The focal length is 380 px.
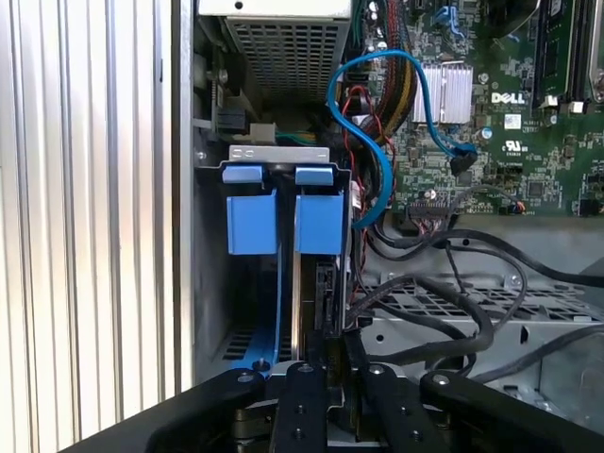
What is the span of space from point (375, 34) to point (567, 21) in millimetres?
139

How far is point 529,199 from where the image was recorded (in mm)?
303

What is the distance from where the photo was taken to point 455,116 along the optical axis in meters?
0.290

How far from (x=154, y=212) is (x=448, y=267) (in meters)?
0.255

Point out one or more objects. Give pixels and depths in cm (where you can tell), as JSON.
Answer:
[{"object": "blue cable", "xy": [378, 150]}, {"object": "motherboard", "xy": [510, 123], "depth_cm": 29.4}, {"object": "disk", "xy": [313, 282], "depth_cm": 17.3}]

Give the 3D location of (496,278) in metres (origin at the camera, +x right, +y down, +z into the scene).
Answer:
(0.167, 0.040, 0.317)

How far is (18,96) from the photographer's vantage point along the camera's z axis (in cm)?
30.9

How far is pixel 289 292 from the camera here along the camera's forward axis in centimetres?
19.8

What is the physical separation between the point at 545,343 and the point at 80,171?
363mm

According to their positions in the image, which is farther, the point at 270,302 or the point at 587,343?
the point at 270,302

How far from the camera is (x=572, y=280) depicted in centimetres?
26.9

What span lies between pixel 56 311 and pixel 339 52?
12.40 inches

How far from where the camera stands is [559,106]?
27.9cm

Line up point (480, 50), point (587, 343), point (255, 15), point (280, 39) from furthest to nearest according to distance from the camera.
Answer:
point (480, 50) > point (587, 343) > point (280, 39) > point (255, 15)

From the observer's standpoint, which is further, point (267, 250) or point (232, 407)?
point (267, 250)

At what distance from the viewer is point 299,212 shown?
6.46 inches

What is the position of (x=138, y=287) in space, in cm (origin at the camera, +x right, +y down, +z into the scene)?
(-14.2, 4.8, 32.4)

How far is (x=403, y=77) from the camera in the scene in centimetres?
22.7
